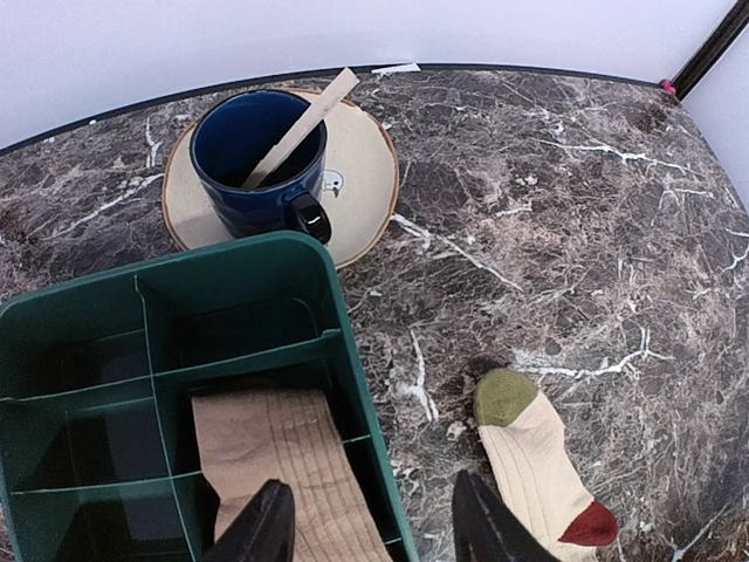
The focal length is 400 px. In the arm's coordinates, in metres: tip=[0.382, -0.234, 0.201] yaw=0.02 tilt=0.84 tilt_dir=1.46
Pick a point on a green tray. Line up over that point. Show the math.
Green tray: pixel (108, 351)
Spot straight below the gripper: (340, 470)
Error right in the image ≈ -0.178 m
Error up in the image ≈ 0.072 m
Image right, in the arm's axes = (cos(yaw), sin(yaw)) = (cos(0.02), sin(0.02)) = (1.000, 0.020)
Image up, in the arm's axes = (-sin(yaw), cos(yaw)) = (-0.020, 1.000)
Move = error right × image right + error up × image up = -0.178 × (1.000, 0.020) + 0.072 × (-0.020, 1.000) = (-0.179, 0.068) m
Target = tip + move = (0.382, -0.234) + (-0.179, 0.068) = (0.203, -0.166) m
Length of the move = √((-0.179)² + 0.068²) = 0.191 m
Lined up already (within 0.02 m)? 0.191 ≥ 0.02, so no
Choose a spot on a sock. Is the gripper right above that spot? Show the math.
Sock: pixel (521, 427)
Spot straight below the gripper: (340, 470)
Error right in the image ≈ 0.139 m
Error up in the image ≈ 0.020 m
Image right, in the arm's axes = (cos(yaw), sin(yaw)) = (cos(0.02), sin(0.02)) = (1.000, 0.020)
Image up, in the arm's axes = (-sin(yaw), cos(yaw)) = (-0.020, 1.000)
Move = error right × image right + error up × image up = 0.139 × (1.000, 0.020) + 0.020 × (-0.020, 1.000) = (0.139, 0.023) m
Target = tip + move = (0.382, -0.234) + (0.139, 0.023) = (0.521, -0.211) m
Length of the move = √(0.139² + 0.023²) = 0.141 m
Lined up (within 0.02 m)? 0.141 ≥ 0.02, so no
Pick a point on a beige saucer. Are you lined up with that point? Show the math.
Beige saucer: pixel (359, 182)
Spot straight below the gripper: (340, 470)
Error right in the image ≈ 0.018 m
Error up in the image ≈ 0.223 m
Image right, in the arm's axes = (cos(yaw), sin(yaw)) = (cos(0.02), sin(0.02)) = (1.000, 0.020)
Image up, in the arm's axes = (-sin(yaw), cos(yaw)) = (-0.020, 1.000)
Move = error right × image right + error up × image up = 0.018 × (1.000, 0.020) + 0.223 × (-0.020, 1.000) = (0.014, 0.223) m
Target = tip + move = (0.382, -0.234) + (0.014, 0.223) = (0.396, -0.011) m
Length of the move = √(0.014² + 0.223²) = 0.223 m
Lined up (within 0.02 m)? 0.223 ≥ 0.02, so no
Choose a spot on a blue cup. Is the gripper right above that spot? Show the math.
Blue cup: pixel (232, 137)
Spot straight below the gripper: (340, 470)
Error right in the image ≈ -0.083 m
Error up in the image ≈ 0.220 m
Image right, in the arm's axes = (cos(yaw), sin(yaw)) = (cos(0.02), sin(0.02)) = (1.000, 0.020)
Image up, in the arm's axes = (-sin(yaw), cos(yaw)) = (-0.020, 1.000)
Move = error right × image right + error up × image up = -0.083 × (1.000, 0.020) + 0.220 × (-0.020, 1.000) = (-0.087, 0.218) m
Target = tip + move = (0.382, -0.234) + (-0.087, 0.218) = (0.295, -0.016) m
Length of the move = √((-0.087)² + 0.218²) = 0.235 m
Lined up (within 0.02 m)? 0.235 ≥ 0.02, so no
